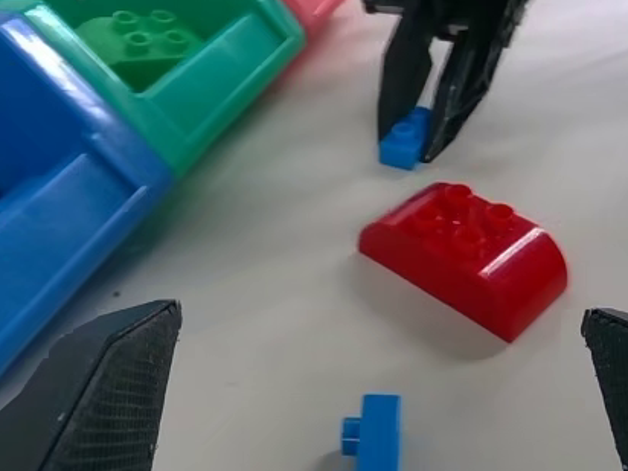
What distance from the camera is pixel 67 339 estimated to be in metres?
0.078

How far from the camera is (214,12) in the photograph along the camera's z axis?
0.972 feet

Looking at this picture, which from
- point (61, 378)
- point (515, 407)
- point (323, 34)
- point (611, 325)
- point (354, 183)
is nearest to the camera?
point (61, 378)

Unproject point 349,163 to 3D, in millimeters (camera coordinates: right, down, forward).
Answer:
(15, -30, 258)

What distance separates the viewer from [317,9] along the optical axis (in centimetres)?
31.0

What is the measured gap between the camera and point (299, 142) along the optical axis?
27.4cm

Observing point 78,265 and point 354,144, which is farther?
point 354,144

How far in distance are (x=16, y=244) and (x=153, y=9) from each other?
0.180 m

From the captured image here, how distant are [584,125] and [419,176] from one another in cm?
8.4

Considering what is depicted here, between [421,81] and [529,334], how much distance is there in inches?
5.21

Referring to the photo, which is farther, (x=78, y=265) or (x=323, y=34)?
(x=323, y=34)

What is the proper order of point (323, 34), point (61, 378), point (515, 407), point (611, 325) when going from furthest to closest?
1. point (323, 34)
2. point (515, 407)
3. point (611, 325)
4. point (61, 378)

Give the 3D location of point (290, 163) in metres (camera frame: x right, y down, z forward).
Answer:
(-0.010, -0.030, 0.262)

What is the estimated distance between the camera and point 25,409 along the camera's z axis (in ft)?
0.213

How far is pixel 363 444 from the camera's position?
0.454 ft

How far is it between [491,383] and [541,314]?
33mm

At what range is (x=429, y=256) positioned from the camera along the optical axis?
18.9cm

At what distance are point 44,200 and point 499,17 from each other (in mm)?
189

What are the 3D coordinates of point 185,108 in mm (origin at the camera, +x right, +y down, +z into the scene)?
(-47, -46, 227)

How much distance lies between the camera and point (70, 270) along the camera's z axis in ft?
0.564

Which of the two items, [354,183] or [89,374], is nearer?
[89,374]

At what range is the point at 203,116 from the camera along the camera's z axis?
23.3 centimetres

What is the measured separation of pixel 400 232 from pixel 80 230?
0.098 metres
